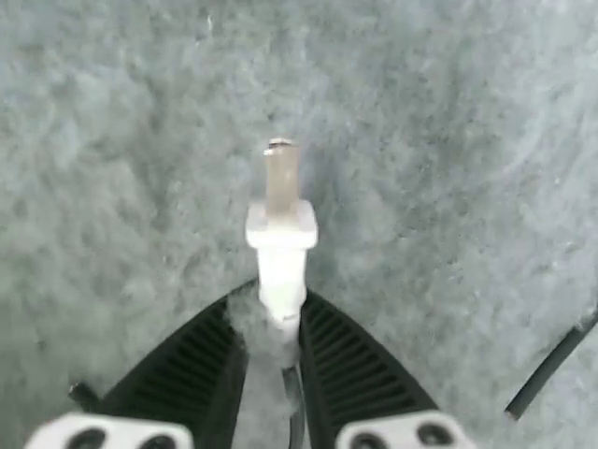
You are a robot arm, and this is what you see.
<question>What's the distance from my viewpoint to the surface at (345, 419)?</question>
<answer>Its depth is about 3.2 inches.</answer>
<question>What's the distance from my viewpoint to the surface at (134, 115)?</question>
<answer>Its depth is about 4.4 inches.</answer>
<question>What's the distance from my viewpoint to the white two-prong plug at (281, 234)?</question>
<answer>Its depth is about 3.9 inches.</answer>
<question>What's the distance from my viewpoint to the surface at (89, 138)?</question>
<answer>Its depth is about 4.4 inches.</answer>
<question>What's the distance from my viewpoint to the surface at (106, 109)?</question>
<answer>Its depth is about 4.3 inches.</answer>
